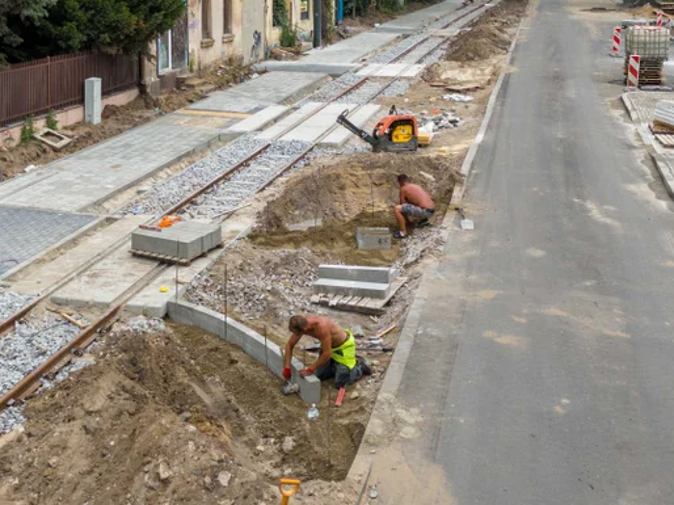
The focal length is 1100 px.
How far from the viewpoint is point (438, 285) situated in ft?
48.7

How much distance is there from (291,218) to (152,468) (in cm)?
987

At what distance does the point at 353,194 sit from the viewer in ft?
67.3

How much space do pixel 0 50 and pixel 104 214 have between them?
8.10m

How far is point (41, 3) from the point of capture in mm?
22774

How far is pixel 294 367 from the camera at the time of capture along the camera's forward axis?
11651mm

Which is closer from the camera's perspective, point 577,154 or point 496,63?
point 577,154

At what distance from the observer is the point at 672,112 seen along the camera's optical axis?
26603 millimetres

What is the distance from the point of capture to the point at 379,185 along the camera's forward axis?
2089cm

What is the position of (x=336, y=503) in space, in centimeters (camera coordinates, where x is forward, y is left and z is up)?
(891, 1, -200)

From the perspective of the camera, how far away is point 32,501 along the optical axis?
8907mm

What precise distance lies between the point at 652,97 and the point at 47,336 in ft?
79.9

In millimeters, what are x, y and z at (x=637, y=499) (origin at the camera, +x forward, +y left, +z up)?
(9195, -2405, -1981)

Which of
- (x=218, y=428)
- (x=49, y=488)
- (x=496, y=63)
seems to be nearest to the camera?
(x=49, y=488)

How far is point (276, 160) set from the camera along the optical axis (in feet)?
75.3

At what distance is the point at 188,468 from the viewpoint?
355 inches

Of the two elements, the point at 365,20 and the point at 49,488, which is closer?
the point at 49,488

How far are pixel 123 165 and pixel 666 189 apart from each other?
10.5 meters

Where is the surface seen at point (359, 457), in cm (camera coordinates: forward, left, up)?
(973, -19, -179)

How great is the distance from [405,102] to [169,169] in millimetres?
11404

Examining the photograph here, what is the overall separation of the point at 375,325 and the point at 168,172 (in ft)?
30.5

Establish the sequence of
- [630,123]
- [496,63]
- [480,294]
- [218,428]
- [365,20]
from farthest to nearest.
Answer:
[365,20] > [496,63] > [630,123] > [480,294] > [218,428]

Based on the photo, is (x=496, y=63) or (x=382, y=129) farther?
(x=496, y=63)
